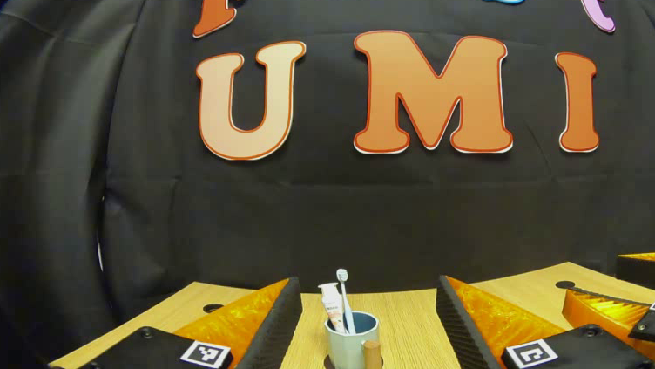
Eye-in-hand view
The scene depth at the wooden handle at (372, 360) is 0.335 m.
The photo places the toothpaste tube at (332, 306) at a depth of 0.395 m.
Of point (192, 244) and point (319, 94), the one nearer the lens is point (319, 94).
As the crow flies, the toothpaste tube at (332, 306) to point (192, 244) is 0.528 m.
